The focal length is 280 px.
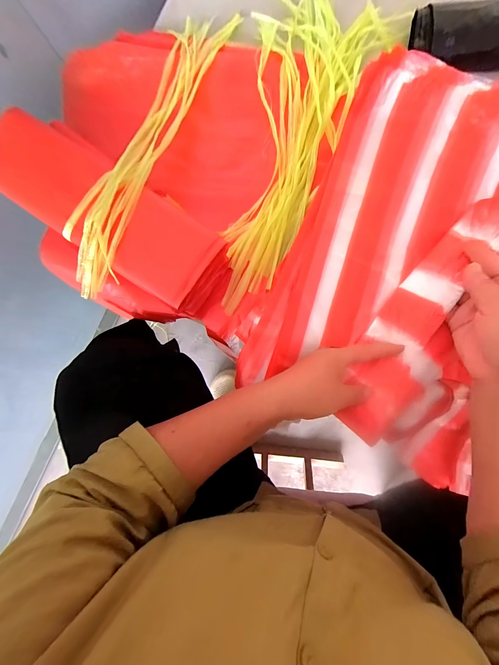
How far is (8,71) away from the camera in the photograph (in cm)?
40.5

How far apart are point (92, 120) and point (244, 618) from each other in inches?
26.22

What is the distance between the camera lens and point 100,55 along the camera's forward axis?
45.1 cm

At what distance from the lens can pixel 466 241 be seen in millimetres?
320

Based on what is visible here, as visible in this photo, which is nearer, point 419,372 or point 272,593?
point 272,593

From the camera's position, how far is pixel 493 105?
12.21 inches

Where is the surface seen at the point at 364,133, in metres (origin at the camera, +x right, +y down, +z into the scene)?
(0.141, -0.246, 0.337)

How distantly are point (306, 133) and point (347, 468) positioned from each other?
2.707 feet

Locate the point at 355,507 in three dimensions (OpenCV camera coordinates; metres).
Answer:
(0.175, 0.288, 0.459)

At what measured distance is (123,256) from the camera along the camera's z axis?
346 mm

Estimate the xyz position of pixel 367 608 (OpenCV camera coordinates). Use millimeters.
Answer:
(95, 222, 224)

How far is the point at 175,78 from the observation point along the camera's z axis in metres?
0.428

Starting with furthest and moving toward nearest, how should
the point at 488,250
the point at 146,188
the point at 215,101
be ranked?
1. the point at 215,101
2. the point at 146,188
3. the point at 488,250

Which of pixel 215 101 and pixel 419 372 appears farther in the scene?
pixel 215 101

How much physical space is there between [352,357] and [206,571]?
0.239 m

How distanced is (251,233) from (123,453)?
33.1 centimetres

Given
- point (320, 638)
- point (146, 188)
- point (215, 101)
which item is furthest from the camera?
point (215, 101)

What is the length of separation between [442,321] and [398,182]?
18.1 cm

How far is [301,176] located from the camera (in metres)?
0.406

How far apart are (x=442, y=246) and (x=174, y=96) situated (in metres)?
0.445

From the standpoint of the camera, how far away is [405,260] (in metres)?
0.351

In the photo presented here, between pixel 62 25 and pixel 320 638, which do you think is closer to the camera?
pixel 320 638

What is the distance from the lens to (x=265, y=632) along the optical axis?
0.194 m
